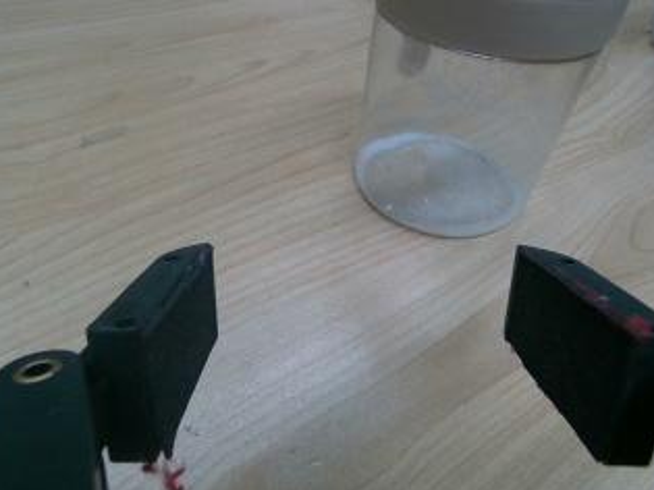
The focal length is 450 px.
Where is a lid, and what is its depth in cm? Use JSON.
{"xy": [526, 30], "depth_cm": 13.0}
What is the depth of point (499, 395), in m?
0.14
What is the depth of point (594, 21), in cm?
13.5
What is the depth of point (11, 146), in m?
0.21
